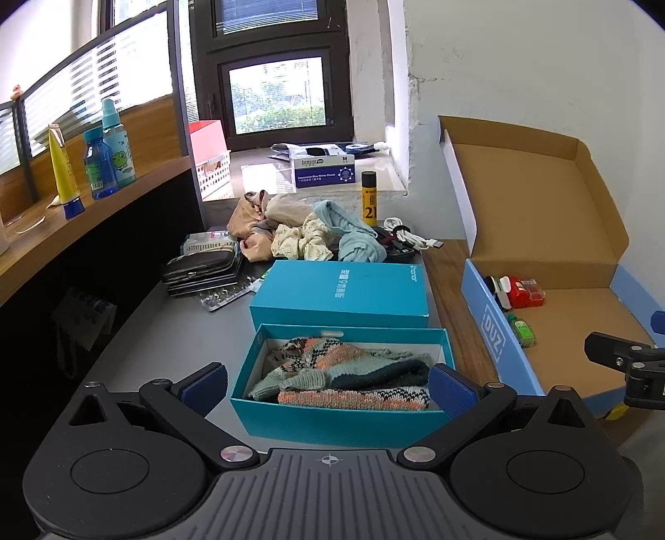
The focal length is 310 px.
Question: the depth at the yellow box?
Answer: This photo doesn't show any yellow box.

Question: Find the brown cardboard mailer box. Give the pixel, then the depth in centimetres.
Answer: (495, 336), 30.1 centimeters

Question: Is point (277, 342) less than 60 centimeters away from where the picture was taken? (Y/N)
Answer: Y

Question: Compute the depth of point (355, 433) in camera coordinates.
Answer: I'd estimate 19.9 centimeters.

